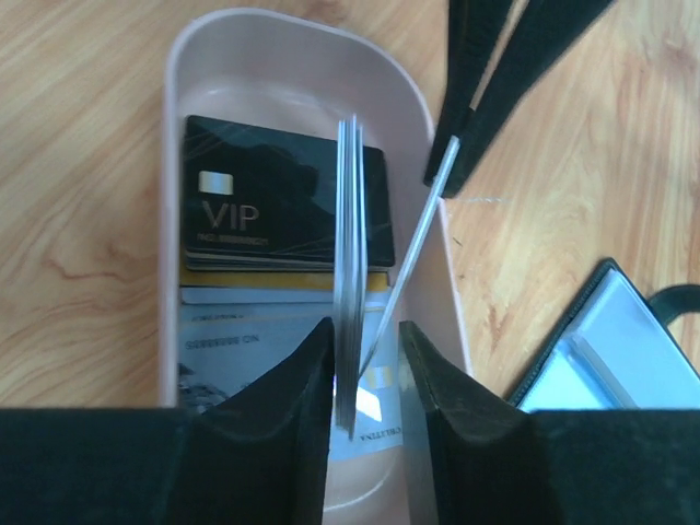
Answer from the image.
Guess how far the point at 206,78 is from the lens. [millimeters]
191 mm
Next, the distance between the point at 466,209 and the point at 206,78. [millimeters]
139 mm
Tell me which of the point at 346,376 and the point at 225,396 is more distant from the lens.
the point at 225,396
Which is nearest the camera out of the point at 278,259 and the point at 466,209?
the point at 278,259
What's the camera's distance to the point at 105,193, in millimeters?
177 mm
